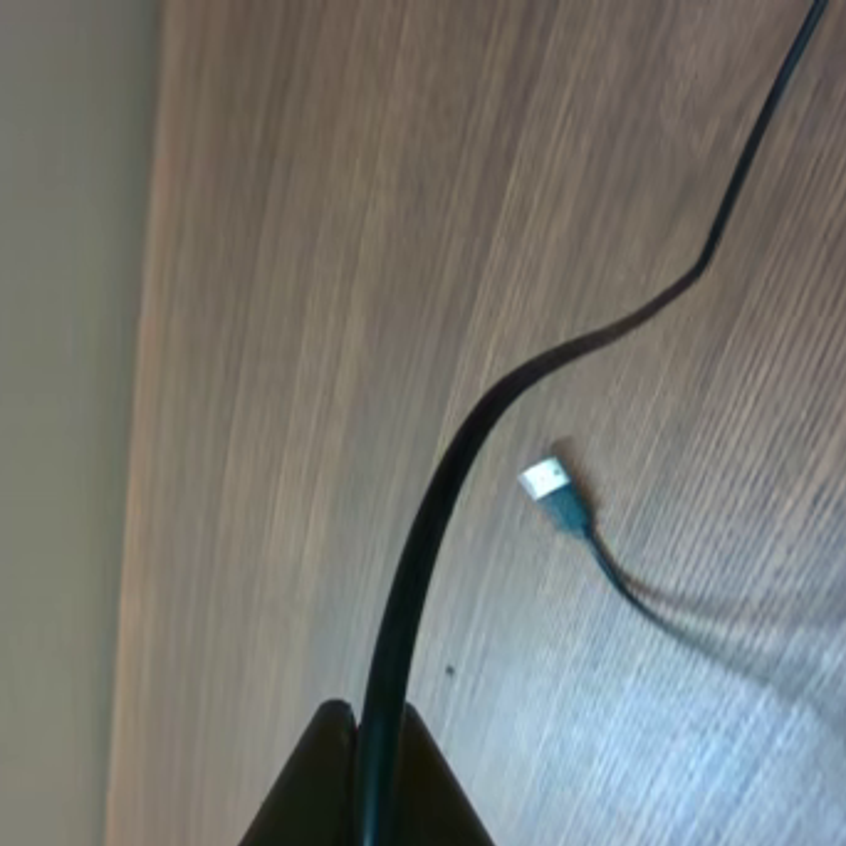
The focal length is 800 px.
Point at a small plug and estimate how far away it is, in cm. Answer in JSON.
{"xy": [545, 481], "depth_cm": 32.3}
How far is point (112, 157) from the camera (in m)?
0.44
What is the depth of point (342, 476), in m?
0.40
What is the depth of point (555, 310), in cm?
30.8
